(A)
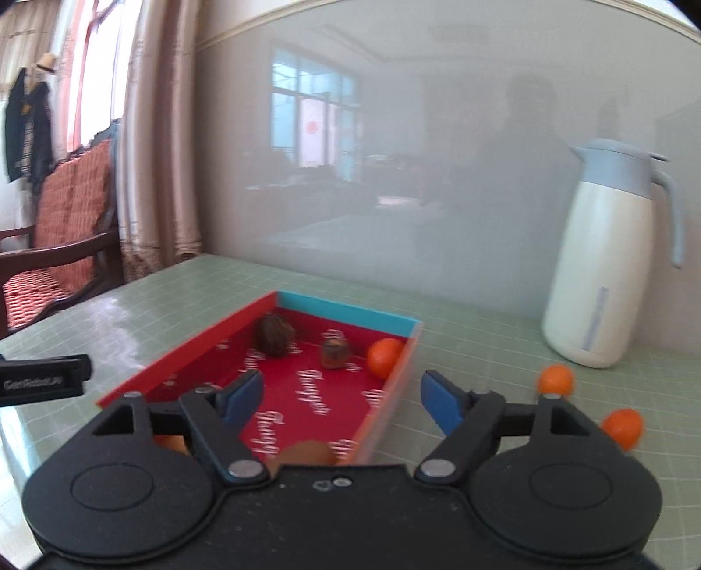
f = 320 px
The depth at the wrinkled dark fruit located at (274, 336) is thirteen inches.
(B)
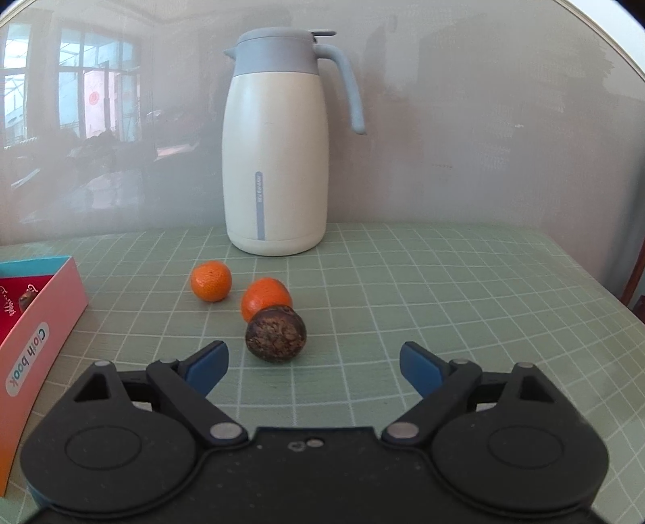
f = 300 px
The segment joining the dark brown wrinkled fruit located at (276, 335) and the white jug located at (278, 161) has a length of seven inches.
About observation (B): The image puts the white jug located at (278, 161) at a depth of twelve inches.
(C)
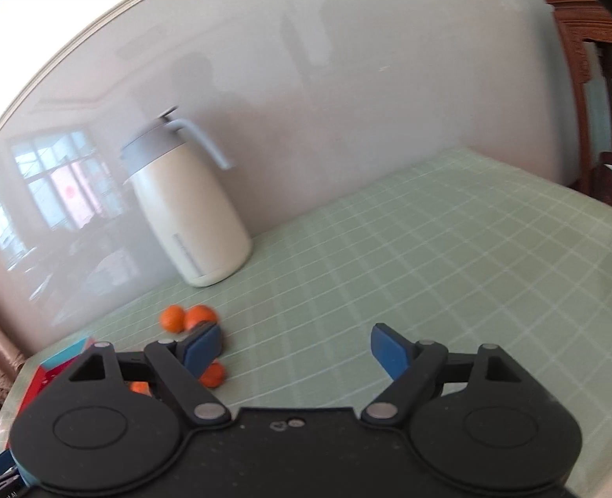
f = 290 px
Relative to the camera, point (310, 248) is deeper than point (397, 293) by six inches.
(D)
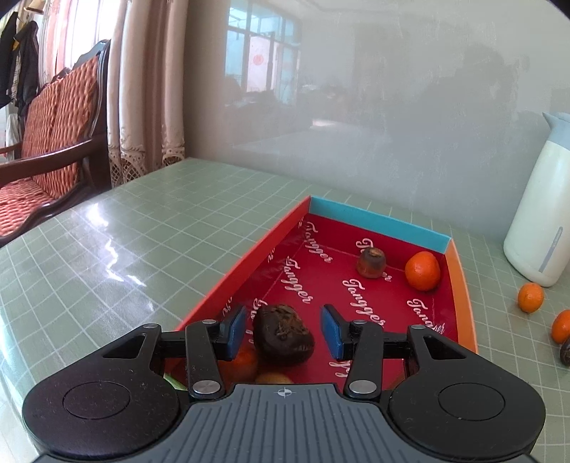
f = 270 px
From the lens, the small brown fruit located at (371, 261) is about ten inches away.
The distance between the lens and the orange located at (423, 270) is nine inches.
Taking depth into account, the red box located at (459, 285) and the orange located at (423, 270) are two inches apart.
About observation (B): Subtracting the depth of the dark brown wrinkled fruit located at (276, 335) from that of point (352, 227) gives nine inches.
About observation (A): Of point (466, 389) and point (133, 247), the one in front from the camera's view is point (466, 389).
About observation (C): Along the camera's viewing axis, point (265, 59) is seventeen inches out.
